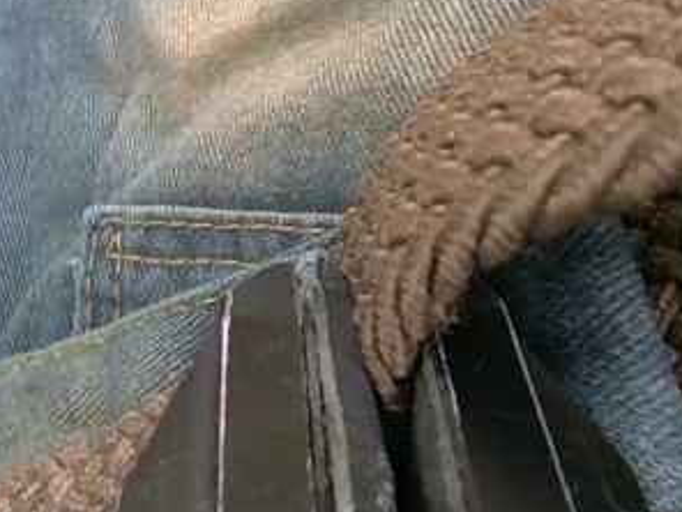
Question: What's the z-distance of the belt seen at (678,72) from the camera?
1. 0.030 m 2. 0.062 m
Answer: 2.

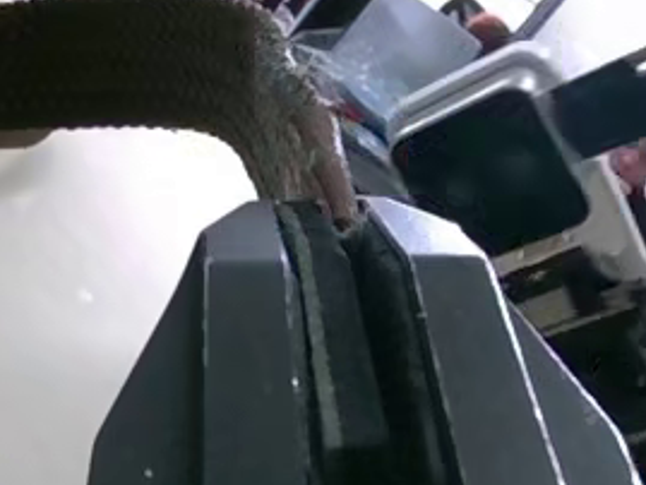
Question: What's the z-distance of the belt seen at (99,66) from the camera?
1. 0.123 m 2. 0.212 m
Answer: 1.

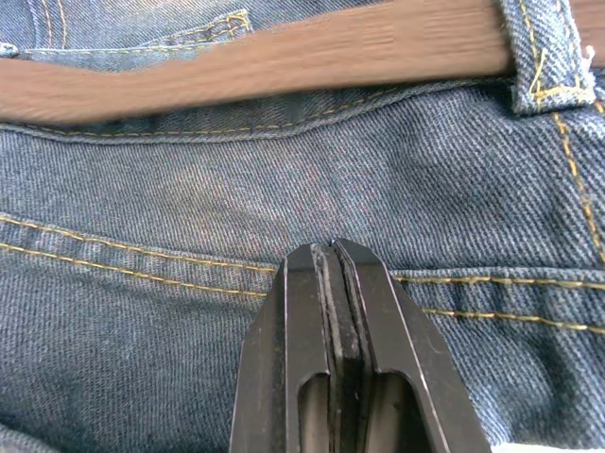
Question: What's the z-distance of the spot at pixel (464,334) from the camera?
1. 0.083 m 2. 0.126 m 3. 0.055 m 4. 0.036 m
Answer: 1.

